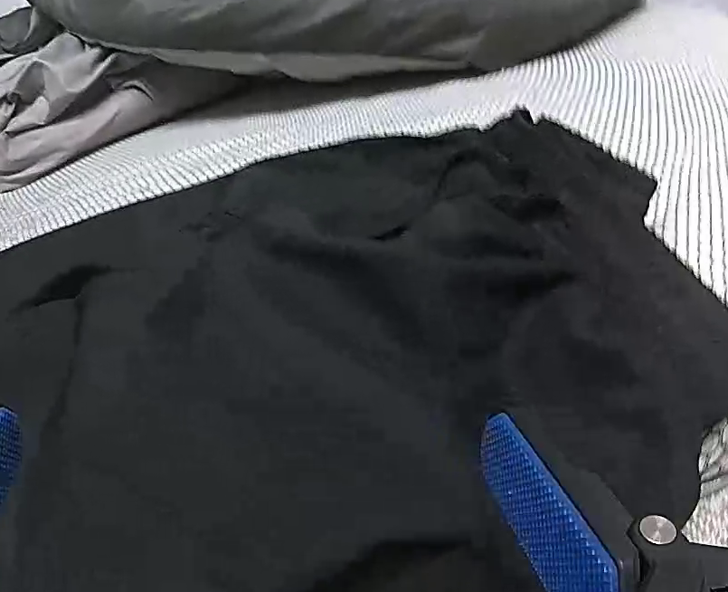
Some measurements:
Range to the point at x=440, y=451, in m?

0.163 metres from the camera.

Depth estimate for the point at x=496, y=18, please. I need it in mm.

Estimated at 592 millimetres.

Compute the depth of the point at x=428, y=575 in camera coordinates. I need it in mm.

Its depth is about 151 millimetres.

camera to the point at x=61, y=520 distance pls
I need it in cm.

Estimated at 17.1 centimetres.

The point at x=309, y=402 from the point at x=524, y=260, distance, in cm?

About 10.7 centimetres, straight-line.

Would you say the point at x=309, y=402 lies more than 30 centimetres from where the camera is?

no

